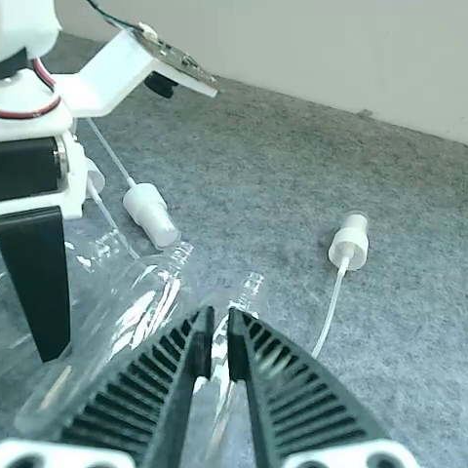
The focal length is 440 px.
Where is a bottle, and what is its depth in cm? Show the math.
Pixel: (154, 292)
Endpoints: (18, 411), (188, 263)
Size in pixels = √((188 - 18)² + (411 - 263)²) = 225 px
Actual size ≈ 11.1 cm
Distance from the camera = focal length · actual size / size in pixels = 440 · 11.1 / 225 = 21.7 cm
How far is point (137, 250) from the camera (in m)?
0.261
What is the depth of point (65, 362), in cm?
20.5
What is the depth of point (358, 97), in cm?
42.1
